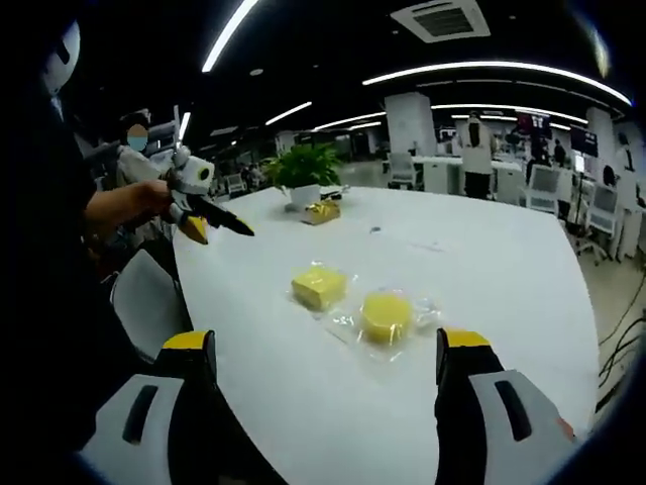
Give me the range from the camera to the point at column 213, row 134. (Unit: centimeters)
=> roughly 463.6 cm
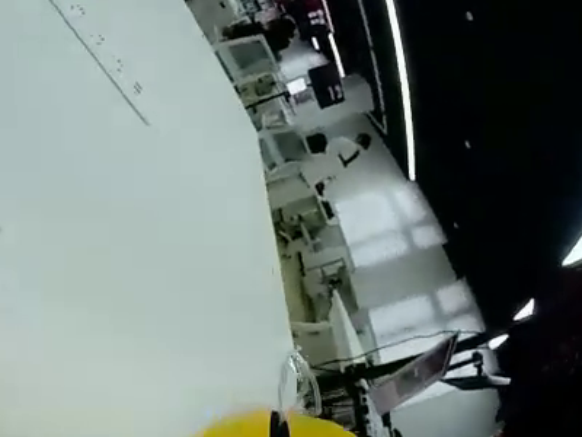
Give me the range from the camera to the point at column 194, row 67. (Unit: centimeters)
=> roughly 54.9 cm
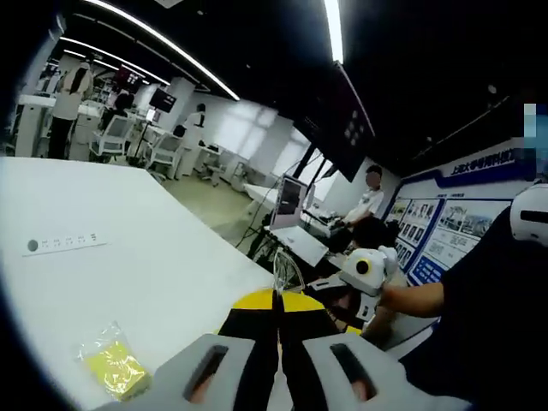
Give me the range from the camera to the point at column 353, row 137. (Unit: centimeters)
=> roughly 77.8 cm
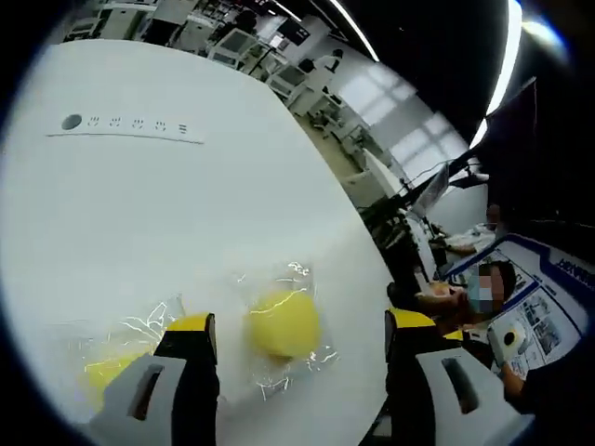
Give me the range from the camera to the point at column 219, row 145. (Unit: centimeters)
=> roughly 30.7 cm
